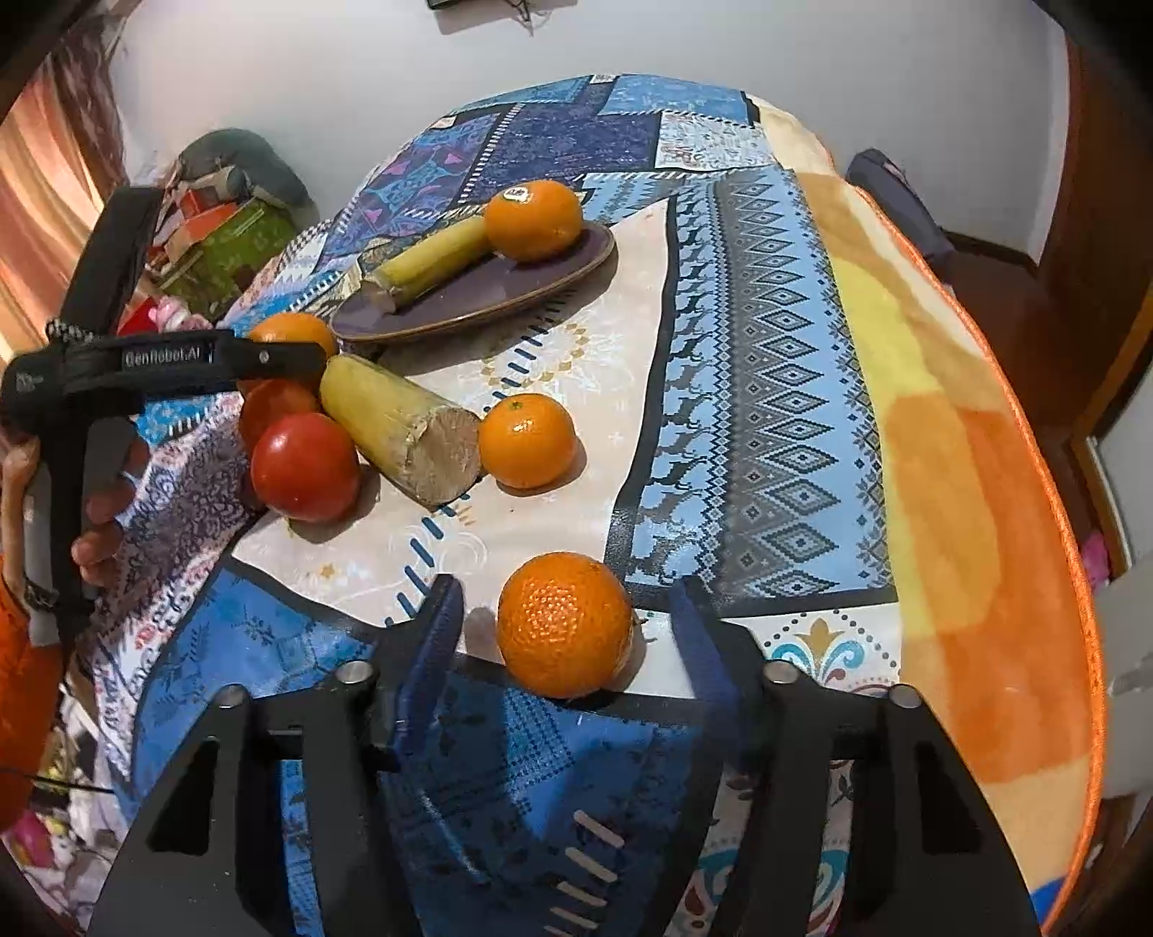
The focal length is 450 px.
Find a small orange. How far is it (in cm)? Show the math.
Position in the image: (526, 440)
Endpoints: (480, 453), (574, 428)
Size in pixels = √((574 − 480)² + (453 − 428)²) = 97 px
Actual size ≈ 3.3 cm
Depth = focal length × actual size / size in pixels = 450 × 3.3 / 97 = 15.3 cm
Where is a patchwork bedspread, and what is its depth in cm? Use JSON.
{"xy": [798, 427], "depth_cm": 14.0}
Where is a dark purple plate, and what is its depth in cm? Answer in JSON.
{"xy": [498, 287], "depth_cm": 26.1}
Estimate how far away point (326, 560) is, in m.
0.158
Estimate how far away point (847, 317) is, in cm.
16.0
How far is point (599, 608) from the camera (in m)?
0.101
